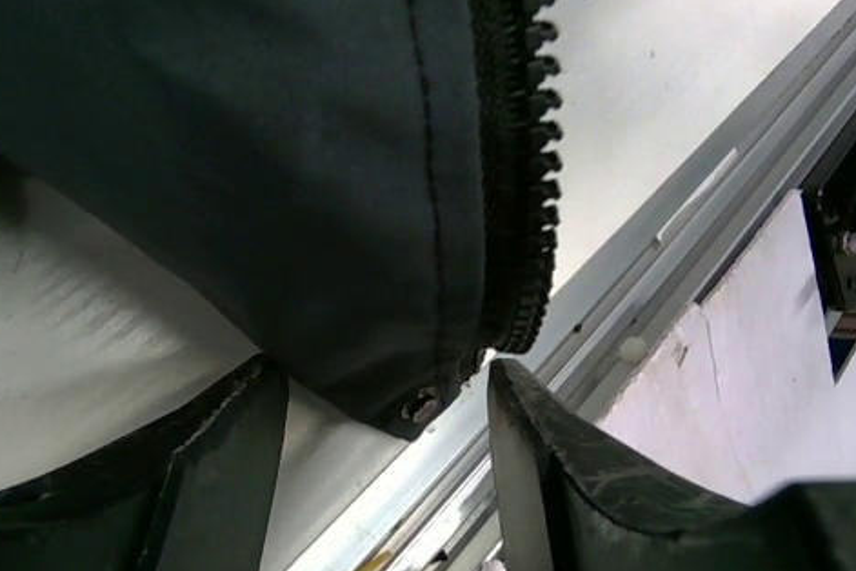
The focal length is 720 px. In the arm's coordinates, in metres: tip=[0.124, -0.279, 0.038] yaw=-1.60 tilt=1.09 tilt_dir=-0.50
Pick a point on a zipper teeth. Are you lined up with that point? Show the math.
Zipper teeth: at (518, 88)
Where the gripper would land if lowered straight down: (384, 372)
Error right in the image ~ -0.038 m, after correcting for the viewing angle (in raw pixels, the point is right of the landing spot)
Error up in the image ~ 0.036 m
Image right, in the arm's axes = (cos(yaw), sin(yaw)) = (cos(-1.60), sin(-1.60)) = (-0.029, -1.000)
Image up, in the arm's axes = (-sin(yaw), cos(yaw)) = (1.000, -0.029)
Move = error right * image right + error up * image up = -0.038 * (-0.029, -1.000) + 0.036 * (1.000, -0.029) = (0.037, 0.037) m
Goal = tip + move = (0.124, -0.279) + (0.037, 0.037) = (0.161, -0.242) m
Distance to move = sqrt(0.037**2 + 0.037**2) = 0.052 m
Lined up (within 0.02 m)? 0.052 >= 0.02, so no
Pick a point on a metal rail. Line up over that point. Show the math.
Metal rail: at (696, 204)
Where the gripper would land if lowered straight down: (384, 372)
Error right in the image ~ 0.179 m
Error up in the image ~ 0.054 m
Image right, in the arm's axes = (cos(yaw), sin(yaw)) = (cos(-1.60), sin(-1.60)) = (-0.029, -1.000)
Image up, in the arm's axes = (-sin(yaw), cos(yaw)) = (1.000, -0.029)
Move = error right * image right + error up * image up = 0.179 * (-0.029, -1.000) + 0.054 * (1.000, -0.029) = (0.049, -0.181) m
Goal = tip + move = (0.124, -0.279) + (0.049, -0.181) = (0.173, -0.460) m
Distance to move = sqrt(0.049**2 + (-0.181)**2) = 0.188 m
Already lined up (within 0.02 m)? 0.188 >= 0.02, so no
